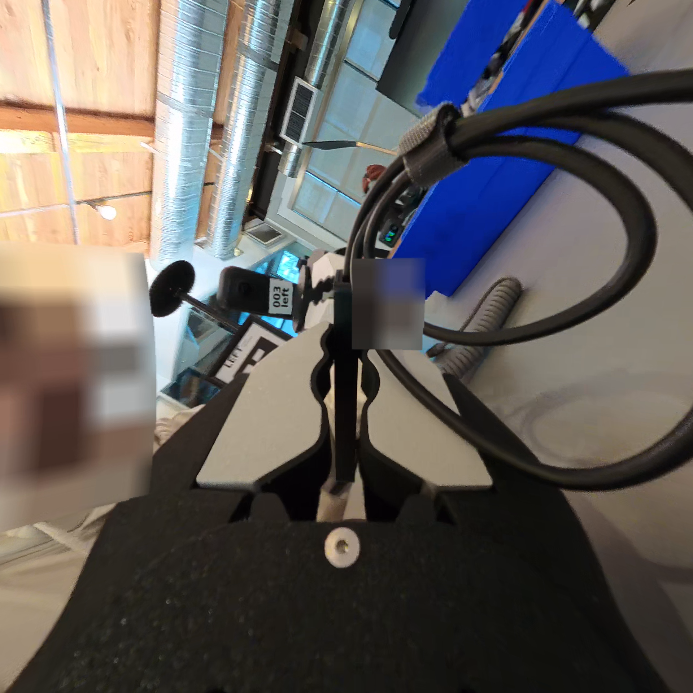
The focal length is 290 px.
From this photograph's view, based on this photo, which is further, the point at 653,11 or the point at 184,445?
the point at 653,11

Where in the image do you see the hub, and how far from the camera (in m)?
(345, 412), 0.131 m

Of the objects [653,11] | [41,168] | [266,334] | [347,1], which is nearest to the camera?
[653,11]

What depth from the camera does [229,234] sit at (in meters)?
3.79

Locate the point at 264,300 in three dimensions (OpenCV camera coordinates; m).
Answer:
(-0.090, -0.050, 0.317)

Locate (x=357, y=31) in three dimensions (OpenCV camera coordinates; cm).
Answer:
(14.8, -422.1, 390.2)

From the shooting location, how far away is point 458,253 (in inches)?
15.05

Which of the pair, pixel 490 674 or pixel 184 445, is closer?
pixel 490 674

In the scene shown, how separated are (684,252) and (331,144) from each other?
136.9 centimetres

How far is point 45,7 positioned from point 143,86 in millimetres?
1337

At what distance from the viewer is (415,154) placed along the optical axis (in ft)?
0.29

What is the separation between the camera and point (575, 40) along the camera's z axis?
26.6cm

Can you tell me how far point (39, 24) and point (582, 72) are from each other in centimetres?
309.3

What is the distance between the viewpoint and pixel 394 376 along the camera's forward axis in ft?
0.30

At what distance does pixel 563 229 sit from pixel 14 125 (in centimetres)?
300.0

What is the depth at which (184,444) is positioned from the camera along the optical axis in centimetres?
7.1

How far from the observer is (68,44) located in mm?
2014

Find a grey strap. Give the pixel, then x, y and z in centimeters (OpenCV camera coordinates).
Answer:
(431, 150), at (2.3, -5.3, 7.8)

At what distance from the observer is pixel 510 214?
35.0 centimetres
